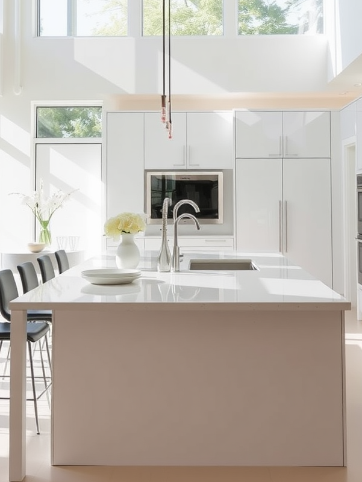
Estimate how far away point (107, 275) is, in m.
3.695
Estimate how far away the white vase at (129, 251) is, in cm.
419.1
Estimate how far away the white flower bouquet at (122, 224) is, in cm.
407.8
